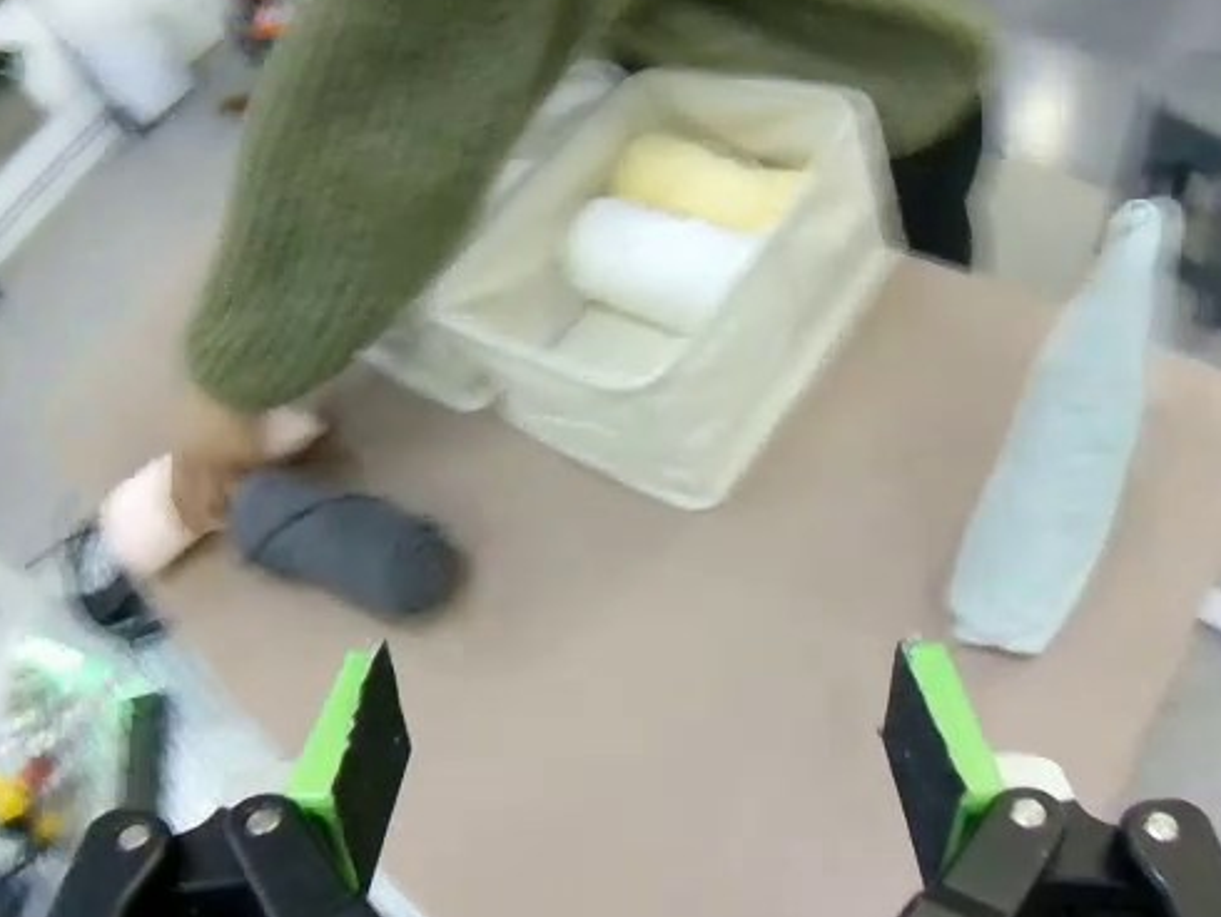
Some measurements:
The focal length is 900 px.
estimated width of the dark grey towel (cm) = 7.3
